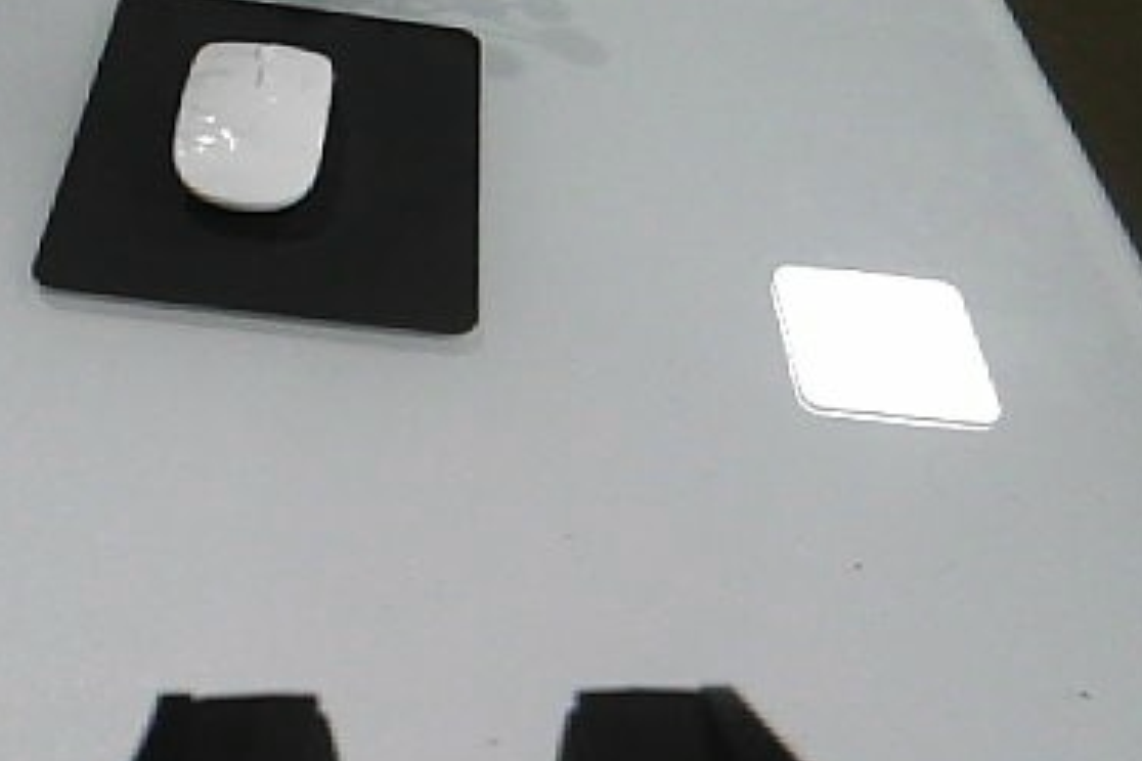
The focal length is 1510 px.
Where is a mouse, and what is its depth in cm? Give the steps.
Location: (250, 133)
Edges: (176, 113), (324, 138)
Size in pixels = sqrt((324 - 176)^2 + (138 - 113)^2) = 150 px
Physical size: about 5.9 cm
Distance from the camera = focal length * physical size / size in pixels = 1510 * 5.9 / 150 = 59.4 cm
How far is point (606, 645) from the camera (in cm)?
46.6
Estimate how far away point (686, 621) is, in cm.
47.7
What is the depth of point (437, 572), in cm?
47.7
